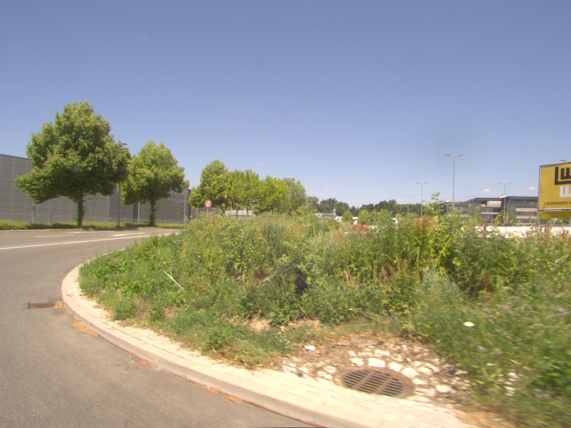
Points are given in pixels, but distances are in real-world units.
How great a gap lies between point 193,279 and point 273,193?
181ft

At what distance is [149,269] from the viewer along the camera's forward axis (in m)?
8.73

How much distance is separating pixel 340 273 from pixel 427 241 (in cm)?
183

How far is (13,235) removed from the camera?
20.4 m

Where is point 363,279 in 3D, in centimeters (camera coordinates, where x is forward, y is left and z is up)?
(741, -166, -134)

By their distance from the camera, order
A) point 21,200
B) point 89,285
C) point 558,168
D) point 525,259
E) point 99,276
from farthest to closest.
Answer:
point 21,200 > point 558,168 > point 99,276 > point 89,285 > point 525,259

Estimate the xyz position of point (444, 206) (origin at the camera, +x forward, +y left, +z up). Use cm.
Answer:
(853, -391, 18)

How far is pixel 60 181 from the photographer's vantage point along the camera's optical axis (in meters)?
29.0

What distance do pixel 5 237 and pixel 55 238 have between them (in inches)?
93.1

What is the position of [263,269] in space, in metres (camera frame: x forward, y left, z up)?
(8.29, 0.51, -1.26)

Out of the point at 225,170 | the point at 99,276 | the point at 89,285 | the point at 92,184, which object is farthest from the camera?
the point at 225,170

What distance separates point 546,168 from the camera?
969cm

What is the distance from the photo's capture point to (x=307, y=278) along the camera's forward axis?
225 inches

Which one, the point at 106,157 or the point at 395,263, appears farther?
the point at 106,157

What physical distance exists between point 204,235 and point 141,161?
30188 millimetres

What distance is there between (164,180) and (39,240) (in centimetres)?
2158

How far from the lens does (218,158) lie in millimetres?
56111

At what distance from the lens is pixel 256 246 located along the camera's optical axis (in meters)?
8.06

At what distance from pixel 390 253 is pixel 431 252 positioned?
1809mm

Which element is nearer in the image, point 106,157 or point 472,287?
point 472,287

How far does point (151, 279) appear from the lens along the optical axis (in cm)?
769

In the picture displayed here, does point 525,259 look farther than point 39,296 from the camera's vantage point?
No

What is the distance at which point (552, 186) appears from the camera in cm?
955
